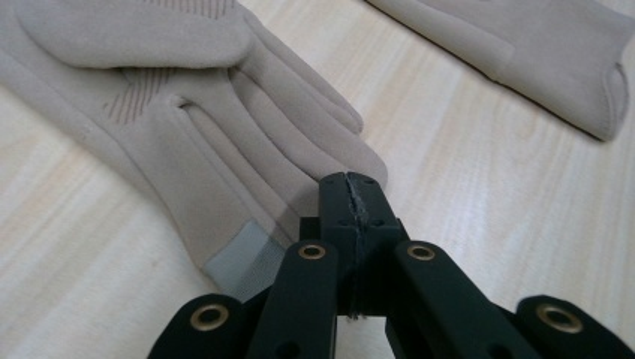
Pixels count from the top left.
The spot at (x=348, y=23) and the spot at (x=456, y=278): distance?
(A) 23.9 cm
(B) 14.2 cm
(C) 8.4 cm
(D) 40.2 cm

B

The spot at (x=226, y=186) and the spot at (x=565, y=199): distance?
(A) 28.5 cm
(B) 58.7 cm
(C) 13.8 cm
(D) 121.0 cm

C

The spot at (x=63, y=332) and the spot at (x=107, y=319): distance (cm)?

1.2 cm

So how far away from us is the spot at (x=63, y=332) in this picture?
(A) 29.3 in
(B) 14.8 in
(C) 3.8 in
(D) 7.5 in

C

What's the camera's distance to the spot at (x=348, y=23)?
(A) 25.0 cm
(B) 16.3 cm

B

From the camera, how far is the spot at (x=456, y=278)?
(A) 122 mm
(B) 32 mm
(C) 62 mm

C

